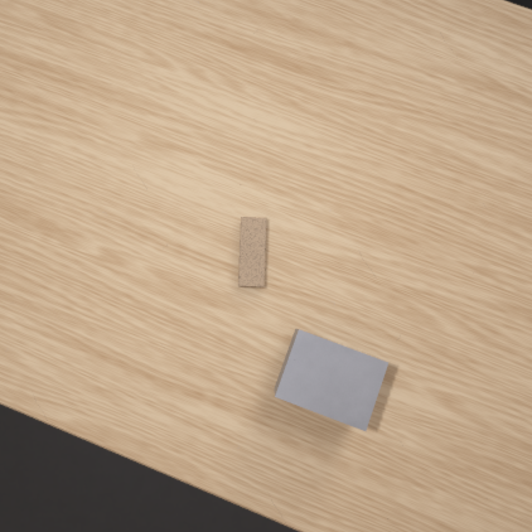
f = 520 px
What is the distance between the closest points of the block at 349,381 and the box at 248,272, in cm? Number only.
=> 4.6
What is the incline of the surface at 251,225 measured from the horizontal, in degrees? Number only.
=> 1
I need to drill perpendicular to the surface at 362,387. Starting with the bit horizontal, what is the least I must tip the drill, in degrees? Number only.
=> 90
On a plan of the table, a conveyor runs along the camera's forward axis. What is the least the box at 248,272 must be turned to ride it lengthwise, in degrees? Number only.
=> 5
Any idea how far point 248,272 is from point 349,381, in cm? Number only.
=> 13.0
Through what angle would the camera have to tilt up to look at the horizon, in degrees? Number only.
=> 84
